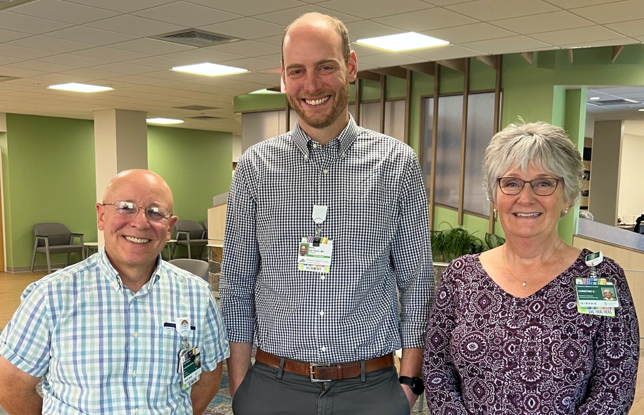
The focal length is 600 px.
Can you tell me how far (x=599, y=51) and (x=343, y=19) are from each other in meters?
4.21

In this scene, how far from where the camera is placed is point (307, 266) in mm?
1903

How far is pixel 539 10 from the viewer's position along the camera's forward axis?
4.98 meters

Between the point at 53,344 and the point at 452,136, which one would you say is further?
the point at 452,136

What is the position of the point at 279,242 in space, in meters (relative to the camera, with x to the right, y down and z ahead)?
(-0.14, 0.11, 1.96)

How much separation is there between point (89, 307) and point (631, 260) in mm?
6873

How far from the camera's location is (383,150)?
6.58ft

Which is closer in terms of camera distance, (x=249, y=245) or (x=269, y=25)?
(x=249, y=245)

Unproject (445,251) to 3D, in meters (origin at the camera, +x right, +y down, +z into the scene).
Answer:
(1.71, 0.60, 8.36)

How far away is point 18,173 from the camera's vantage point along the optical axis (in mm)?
13067

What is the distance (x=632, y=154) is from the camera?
1668cm

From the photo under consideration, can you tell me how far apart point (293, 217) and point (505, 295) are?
2.27ft

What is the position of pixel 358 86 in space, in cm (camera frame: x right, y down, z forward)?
(60, -199, 990)

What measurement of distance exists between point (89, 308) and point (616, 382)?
1.53 metres

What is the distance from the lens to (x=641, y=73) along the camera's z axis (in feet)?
25.8

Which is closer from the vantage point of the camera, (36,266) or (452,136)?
(452,136)

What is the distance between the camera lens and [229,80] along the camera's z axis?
28.7 ft

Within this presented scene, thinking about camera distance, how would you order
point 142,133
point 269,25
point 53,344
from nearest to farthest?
1. point 53,344
2. point 269,25
3. point 142,133

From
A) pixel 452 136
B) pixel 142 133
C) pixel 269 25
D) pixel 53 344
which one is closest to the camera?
pixel 53 344

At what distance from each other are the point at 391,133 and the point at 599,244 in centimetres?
353

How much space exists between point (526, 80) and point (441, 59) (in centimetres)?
150

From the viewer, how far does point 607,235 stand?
7710 mm

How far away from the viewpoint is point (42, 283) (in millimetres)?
1853
